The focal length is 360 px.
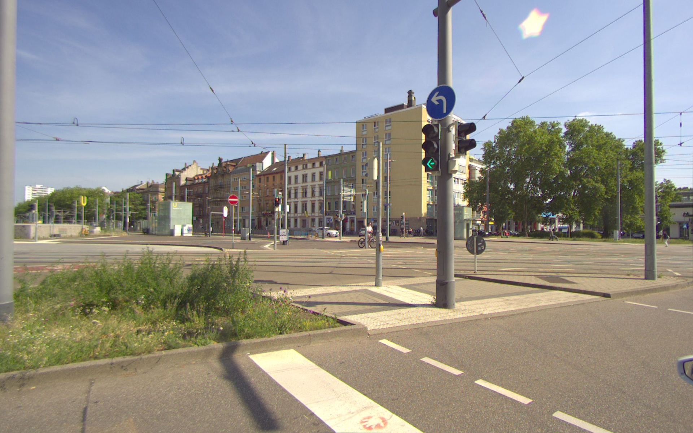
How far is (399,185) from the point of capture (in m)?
66.7

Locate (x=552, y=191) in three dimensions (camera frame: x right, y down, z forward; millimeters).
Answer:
(34235, -4453, 59877)

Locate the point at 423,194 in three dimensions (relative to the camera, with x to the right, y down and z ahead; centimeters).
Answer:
(1349, -436, 6461)

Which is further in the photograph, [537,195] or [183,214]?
[537,195]

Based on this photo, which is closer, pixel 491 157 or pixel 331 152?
pixel 491 157

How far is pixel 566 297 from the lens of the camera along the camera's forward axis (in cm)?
718

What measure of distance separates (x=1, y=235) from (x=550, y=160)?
2383 inches

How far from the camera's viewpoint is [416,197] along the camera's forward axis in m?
64.2

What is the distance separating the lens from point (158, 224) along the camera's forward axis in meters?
45.3

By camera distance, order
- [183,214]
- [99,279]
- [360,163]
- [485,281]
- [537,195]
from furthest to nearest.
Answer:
[360,163] → [537,195] → [183,214] → [485,281] → [99,279]

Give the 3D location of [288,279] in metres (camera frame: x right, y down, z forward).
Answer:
(-1.66, 1.58, 9.69)

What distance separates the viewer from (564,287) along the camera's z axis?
8258mm

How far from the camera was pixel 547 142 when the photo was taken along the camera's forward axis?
178 feet

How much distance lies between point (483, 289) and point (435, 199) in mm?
2910

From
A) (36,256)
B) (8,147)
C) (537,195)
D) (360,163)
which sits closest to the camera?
(8,147)

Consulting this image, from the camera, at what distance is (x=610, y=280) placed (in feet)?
29.4

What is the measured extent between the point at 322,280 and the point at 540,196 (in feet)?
225

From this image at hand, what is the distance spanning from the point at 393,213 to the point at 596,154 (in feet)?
111

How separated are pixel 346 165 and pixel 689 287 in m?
68.9

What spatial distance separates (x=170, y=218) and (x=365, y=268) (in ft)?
129

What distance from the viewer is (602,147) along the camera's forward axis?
60.4m

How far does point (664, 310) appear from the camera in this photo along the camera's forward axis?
6.39 meters

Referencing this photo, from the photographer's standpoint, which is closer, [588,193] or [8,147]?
[8,147]
